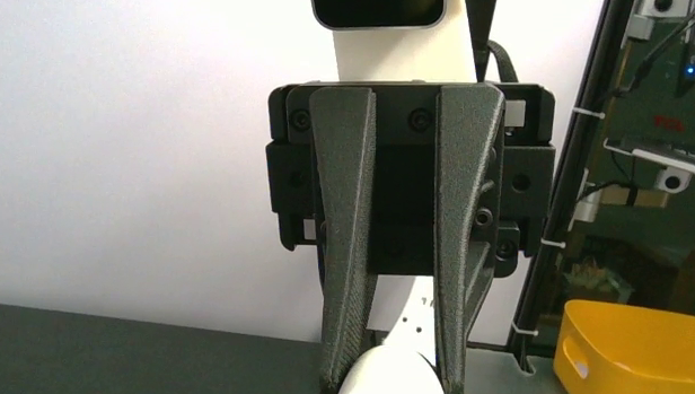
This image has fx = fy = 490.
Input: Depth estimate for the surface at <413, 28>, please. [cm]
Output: About 16.3 cm from the camera.
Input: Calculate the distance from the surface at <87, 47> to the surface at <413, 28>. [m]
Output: Around 0.679 m, point to point.
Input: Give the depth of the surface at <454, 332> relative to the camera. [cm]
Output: The surface at <454, 332> sits about 11.3 cm away.
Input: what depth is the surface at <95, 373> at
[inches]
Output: That's 24.9 in.
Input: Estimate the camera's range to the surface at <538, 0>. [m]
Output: Approximately 0.679 m.
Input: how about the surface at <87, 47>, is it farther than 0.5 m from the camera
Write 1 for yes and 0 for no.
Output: 1
